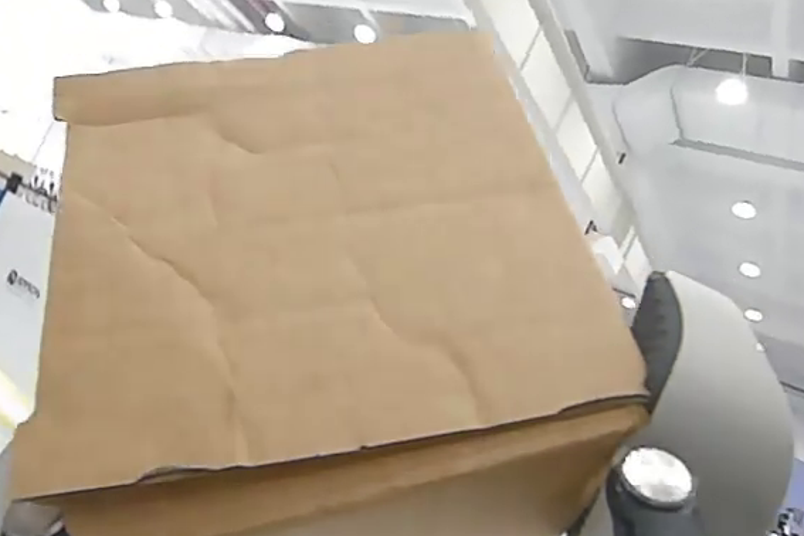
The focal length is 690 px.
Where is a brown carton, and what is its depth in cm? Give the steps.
Pixel: (342, 360)
Endpoints: (39, 369), (614, 299)
Size in pixels = sqrt((614 - 39)^2 + (369 - 299)^2) = 579 px
Actual size: about 8.1 cm
Depth = focal length * actual size / size in pixels = 690 * 8.1 / 579 = 9.7 cm
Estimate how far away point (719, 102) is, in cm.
421.8
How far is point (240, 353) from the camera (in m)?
0.094
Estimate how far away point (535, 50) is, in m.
4.231
